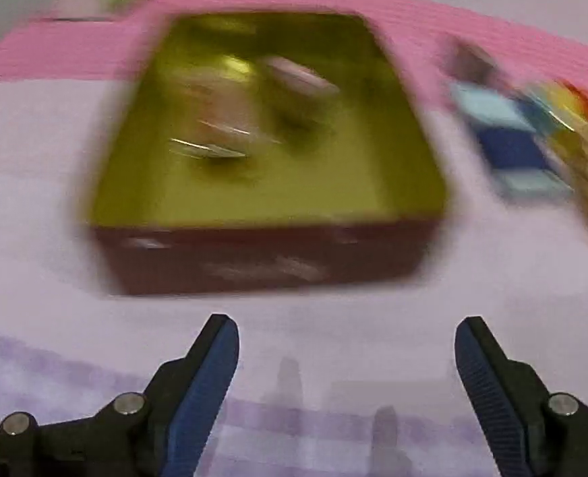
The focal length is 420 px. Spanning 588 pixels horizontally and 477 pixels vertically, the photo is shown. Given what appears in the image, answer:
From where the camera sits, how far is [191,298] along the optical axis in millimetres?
203

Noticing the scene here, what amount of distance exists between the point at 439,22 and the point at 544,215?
0.323 meters

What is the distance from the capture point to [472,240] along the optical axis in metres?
0.231

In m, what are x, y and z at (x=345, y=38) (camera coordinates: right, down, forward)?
(0.042, -0.176, 0.333)

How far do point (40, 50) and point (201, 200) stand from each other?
1.080 ft

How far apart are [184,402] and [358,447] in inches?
4.23

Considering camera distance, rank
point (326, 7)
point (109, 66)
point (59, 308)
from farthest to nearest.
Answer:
point (326, 7) > point (109, 66) > point (59, 308)

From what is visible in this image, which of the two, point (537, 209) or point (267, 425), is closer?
point (267, 425)

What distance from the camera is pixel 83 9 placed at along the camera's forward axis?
1.346 ft

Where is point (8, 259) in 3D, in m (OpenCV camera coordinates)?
(-0.175, 0.016, 0.210)

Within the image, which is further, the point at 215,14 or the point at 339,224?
the point at 215,14

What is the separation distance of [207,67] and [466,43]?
0.787 feet

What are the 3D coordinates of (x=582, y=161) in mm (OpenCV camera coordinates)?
(223, -58, 261)

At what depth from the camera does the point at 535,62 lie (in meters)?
0.399

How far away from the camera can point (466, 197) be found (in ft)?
0.828

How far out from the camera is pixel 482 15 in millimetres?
482

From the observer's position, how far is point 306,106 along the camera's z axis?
271mm

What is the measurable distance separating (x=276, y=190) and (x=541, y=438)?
0.685ft

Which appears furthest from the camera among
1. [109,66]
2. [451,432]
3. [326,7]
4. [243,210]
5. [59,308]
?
[326,7]

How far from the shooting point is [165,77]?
305 mm

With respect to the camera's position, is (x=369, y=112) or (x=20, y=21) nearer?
(x=369, y=112)

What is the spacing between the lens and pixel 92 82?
0.328 metres

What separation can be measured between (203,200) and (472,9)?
0.494 m
